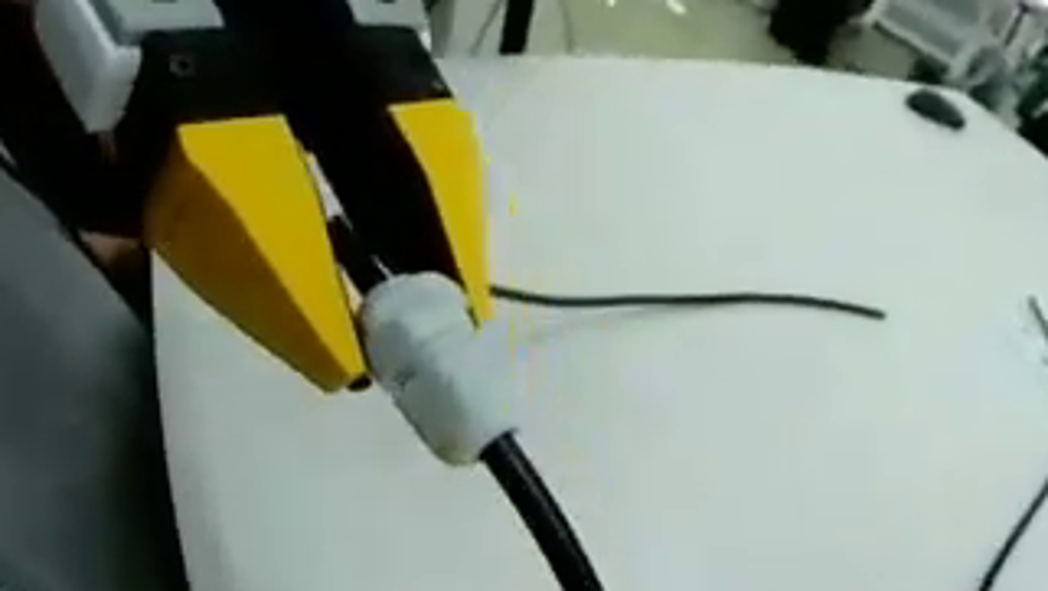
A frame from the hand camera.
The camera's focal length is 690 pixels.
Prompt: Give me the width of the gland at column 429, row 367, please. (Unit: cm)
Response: about 1.8cm

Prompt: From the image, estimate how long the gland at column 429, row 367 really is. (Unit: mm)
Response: about 31mm

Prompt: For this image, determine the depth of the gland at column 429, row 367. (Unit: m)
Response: about 0.106m

